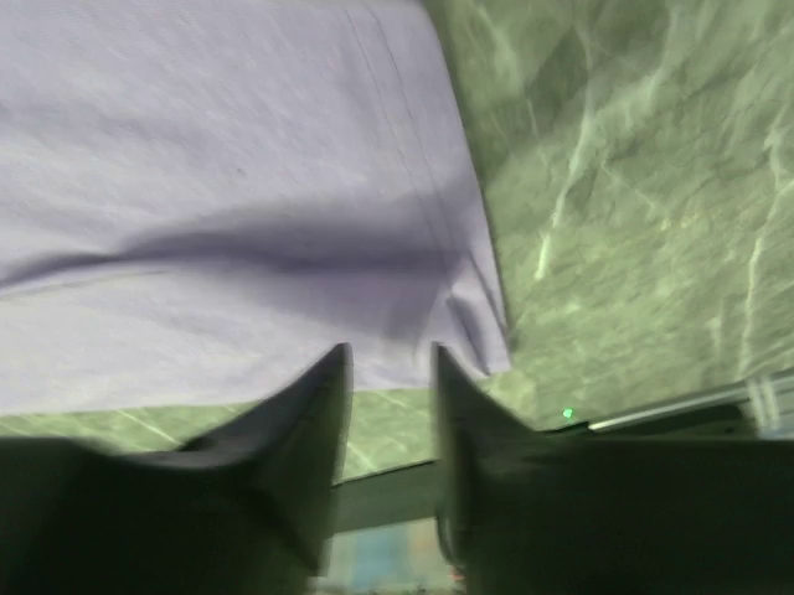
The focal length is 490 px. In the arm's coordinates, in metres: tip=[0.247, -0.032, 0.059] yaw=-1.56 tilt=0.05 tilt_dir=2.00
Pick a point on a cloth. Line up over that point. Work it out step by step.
Cloth: pixel (238, 180)
Spot straight below the gripper: (399, 240)
Error right in the picture ≈ -0.053 m
Error up in the picture ≈ 0.026 m
Picture right, in the arm's axes = (cos(yaw), sin(yaw)) = (cos(-1.56), sin(-1.56)) = (0.011, -1.000)
Picture up, in the arm's axes = (-sin(yaw), cos(yaw)) = (1.000, 0.011)
Move = error right · picture right + error up · picture up = -0.053 · (0.011, -1.000) + 0.026 · (1.000, 0.011) = (0.025, 0.053) m
Target = tip + move = (0.247, -0.032) + (0.025, 0.053) = (0.272, 0.021) m
Length of the move = √(0.025² + 0.053²) = 0.059 m
Already lined up (within 0.02 m)? 0.059 ≥ 0.02, so no
